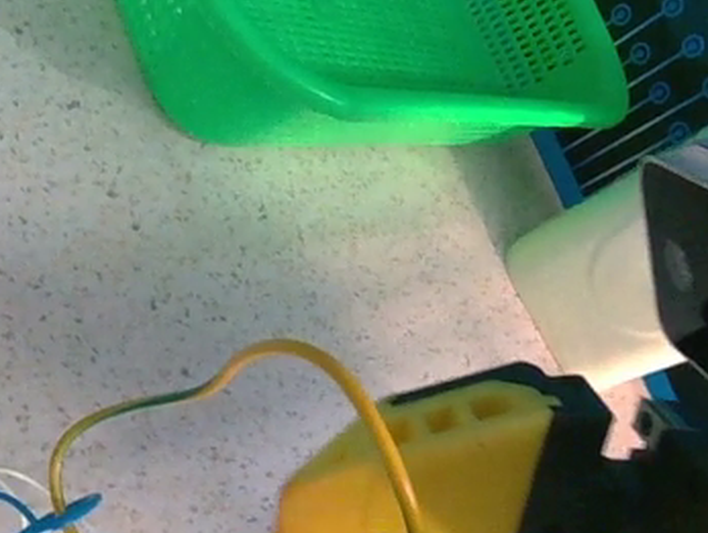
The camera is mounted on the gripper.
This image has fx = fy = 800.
Measured from the camera, the surface at <311, 137> is 41.2cm away.
Comparing how far the surface at <184, 223> and the surface at <351, 444> are from the camera, the farther is the surface at <184, 223>.
Between the surface at <19, 47> and the surface at <513, 262>, the object deeper in the scene is the surface at <513, 262>.
In terms of distance to the camera, between the surface at <158, 262> and the surface at <511, 233> the larger belongs to the surface at <511, 233>.
